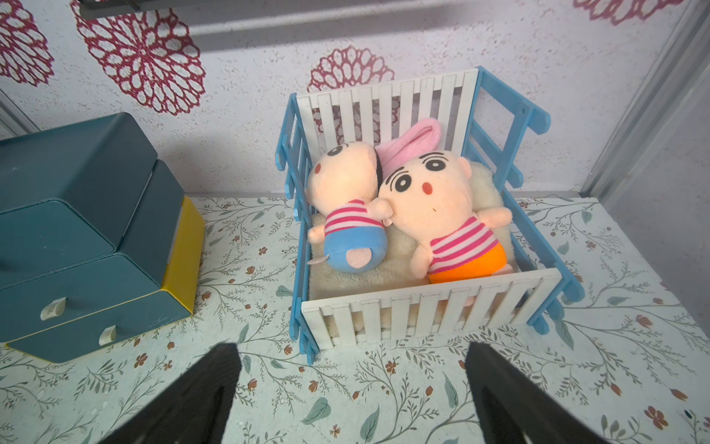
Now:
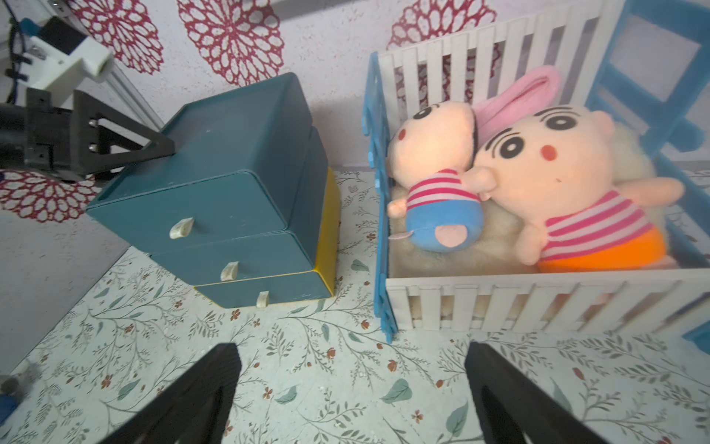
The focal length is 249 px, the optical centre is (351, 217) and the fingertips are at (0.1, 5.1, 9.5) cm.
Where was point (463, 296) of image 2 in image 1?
[369, 310]
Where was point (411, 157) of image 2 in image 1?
[325, 189]
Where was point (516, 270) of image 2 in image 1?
[411, 283]
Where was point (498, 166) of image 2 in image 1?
[394, 198]
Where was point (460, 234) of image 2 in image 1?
[366, 256]
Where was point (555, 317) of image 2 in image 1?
[442, 320]
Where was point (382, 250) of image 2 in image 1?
[300, 274]
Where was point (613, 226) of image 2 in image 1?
[473, 244]
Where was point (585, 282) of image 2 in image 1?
[455, 289]
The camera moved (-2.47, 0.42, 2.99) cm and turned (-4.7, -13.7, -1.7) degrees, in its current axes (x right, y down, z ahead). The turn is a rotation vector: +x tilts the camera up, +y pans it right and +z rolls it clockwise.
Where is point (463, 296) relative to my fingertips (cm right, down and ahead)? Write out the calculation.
In image 1: (369, 310)
Lens distortion: small
Corrected for the turn = (369, 310) rotated by (4.7, 13.7, 1.7) degrees = (427, 292)
Parallax in x = 427 − 463 = -36 px
Pixels from centre = 427 − 351 = 76 px
Depth = (focal length × move right − pixels from centre × move ahead) ÷ parallax = (249 × (-2.47) − 76 × 2.99) ÷ (-36) = (-615.03 − 227.24) ÷ (-36) = -842.27 ÷ (-36) = 23.4 cm
Right of the camera ≈ 10.6 cm
Down from the camera ≈ 6.9 cm
From the fingertips = (right, down, depth) − fingertips = (10.6, 6.9, 23.4) − (0.1, 5.1, 9.5) = (10.5, 1.8, 13.9) cm
If I closed now, would that point be between the fingertips? no
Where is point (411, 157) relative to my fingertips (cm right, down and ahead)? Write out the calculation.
In image 1: (325, 189)
Lens distortion: small
Corrected for the turn = (325, 189) rotated by (4.7, 13.7, 1.7) degrees = (386, 168)
Parallax in x = 386 − 411 = -25 px
Pixels from centre = 386 − 351 = 35 px
Depth = (focal length × move right − pixels from centre × move ahead) ÷ parallax = (249 × (-2.47) − 35 × 2.99) ÷ (-25) = (-615.03 − 104.65) ÷ (-25) = -719.68 ÷ (-25) = 28.8 cm
Right of the camera ≈ 6.9 cm
Down from the camera ≈ -6.5 cm
From the fingertips = (right, down, depth) − fingertips = (6.9, -6.5, 28.8) − (0.1, 5.1, 9.5) = (6.8, -11.6, 19.3) cm
If I closed now, would that point be between the fingertips? no
